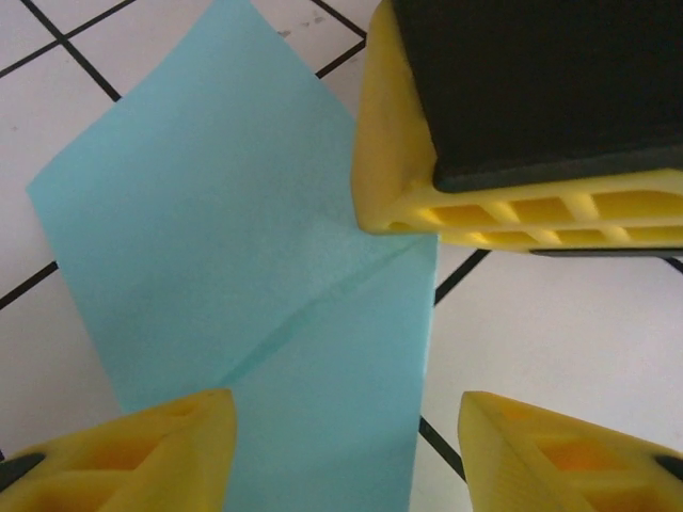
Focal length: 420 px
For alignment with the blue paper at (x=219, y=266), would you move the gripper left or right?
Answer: left
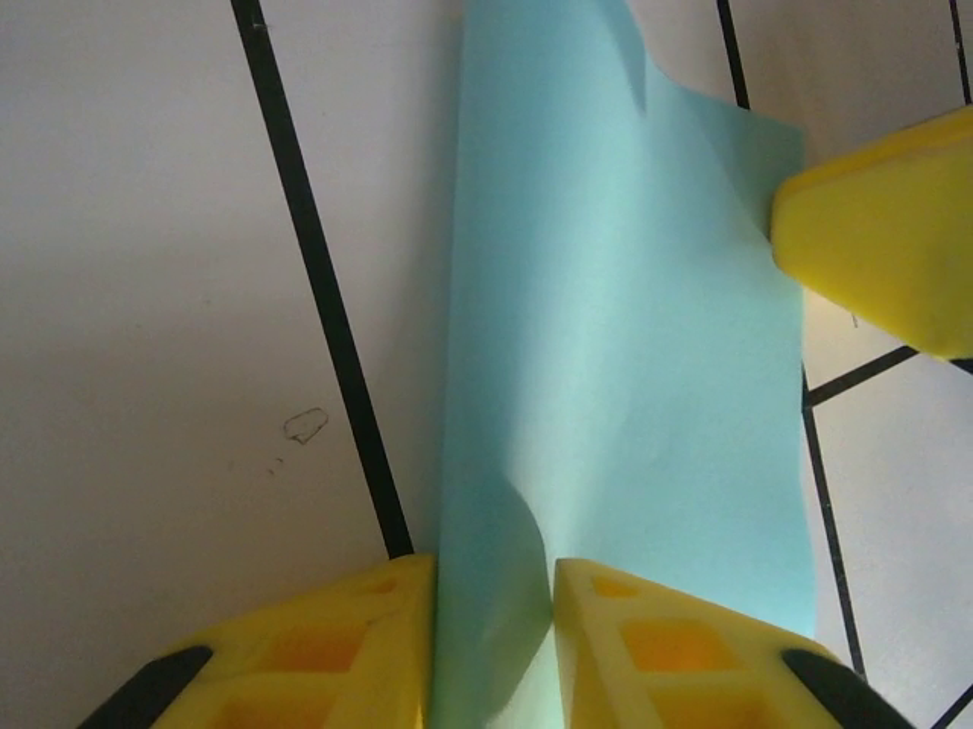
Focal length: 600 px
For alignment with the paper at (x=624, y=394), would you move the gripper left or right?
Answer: right
